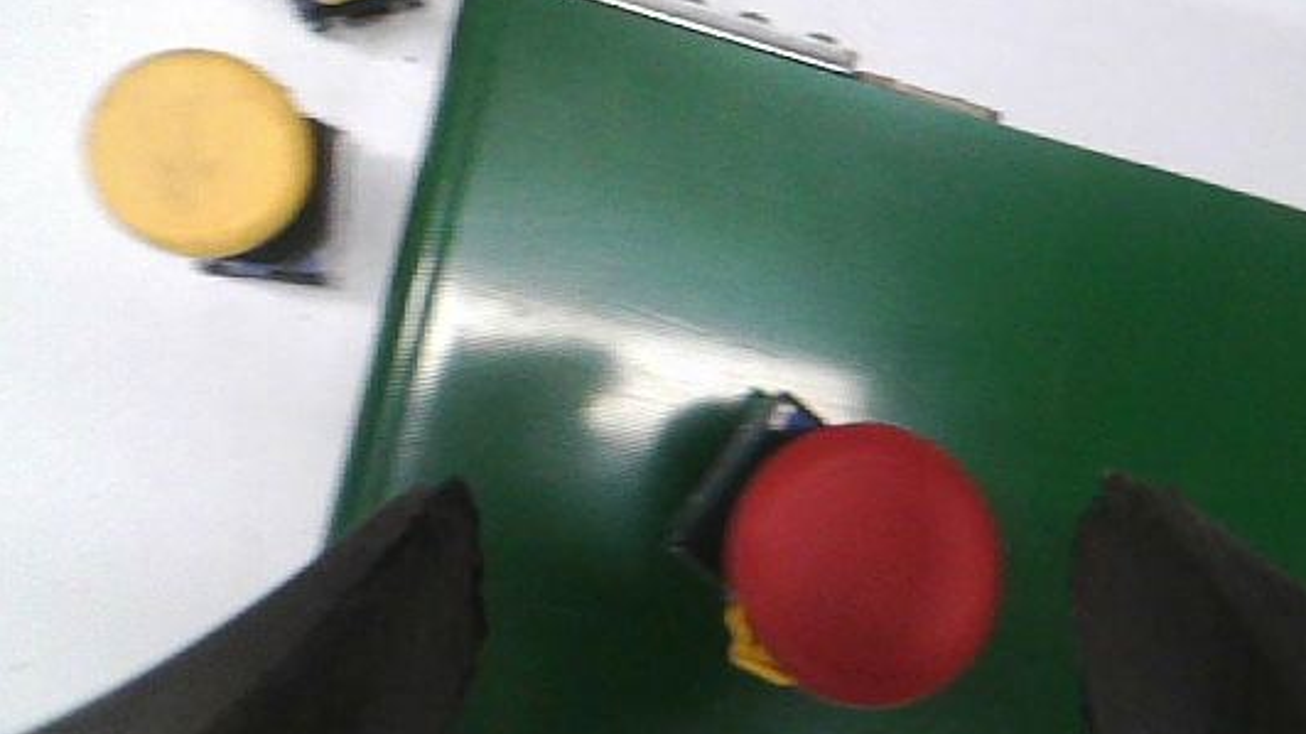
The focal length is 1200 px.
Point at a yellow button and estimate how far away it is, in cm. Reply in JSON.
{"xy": [200, 155], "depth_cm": 22.0}
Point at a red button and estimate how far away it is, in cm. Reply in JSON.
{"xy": [865, 563], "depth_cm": 16.3}
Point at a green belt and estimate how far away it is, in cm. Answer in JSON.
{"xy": [1150, 342], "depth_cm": 25.4}
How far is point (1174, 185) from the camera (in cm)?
25.7
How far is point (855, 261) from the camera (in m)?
0.24
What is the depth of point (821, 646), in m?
0.16
